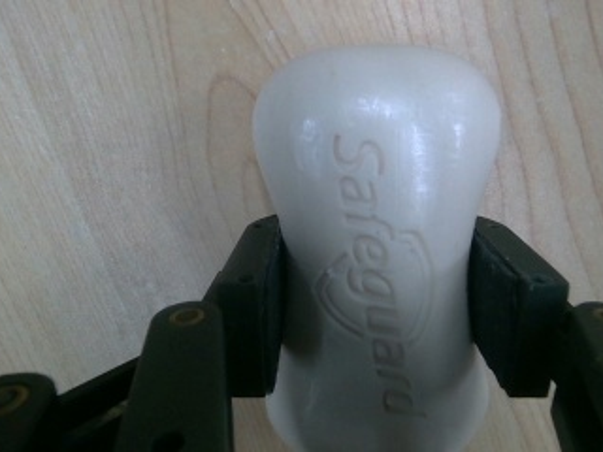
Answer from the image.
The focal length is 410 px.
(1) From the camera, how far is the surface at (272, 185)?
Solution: ~0.074 m
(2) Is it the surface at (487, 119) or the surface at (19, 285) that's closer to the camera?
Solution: The surface at (487, 119)
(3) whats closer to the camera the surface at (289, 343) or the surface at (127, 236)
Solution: The surface at (289, 343)
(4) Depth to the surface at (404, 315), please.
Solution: ~0.069 m
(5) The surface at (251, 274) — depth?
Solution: ~0.070 m
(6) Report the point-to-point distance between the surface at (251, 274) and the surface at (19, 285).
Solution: ~0.083 m
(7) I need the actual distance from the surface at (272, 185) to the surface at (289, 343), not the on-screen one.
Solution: ~0.031 m
